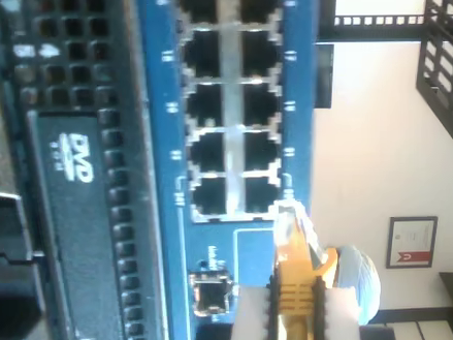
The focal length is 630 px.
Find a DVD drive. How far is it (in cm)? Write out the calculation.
Location: (74, 168)
Edge pixels: (56, 267), (114, 259)
Size in the image = √((114 − 56)² + (267 − 259)²) = 59 px
Real size ≈ 1.6 cm
Depth = focal length × real size ÷ size in the image = 630 × 1.6 ÷ 59 = 17.1 cm
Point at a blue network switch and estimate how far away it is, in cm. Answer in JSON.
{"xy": [228, 74], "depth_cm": 16.5}
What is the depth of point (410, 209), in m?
4.00
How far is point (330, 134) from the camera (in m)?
3.60
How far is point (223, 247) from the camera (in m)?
0.19
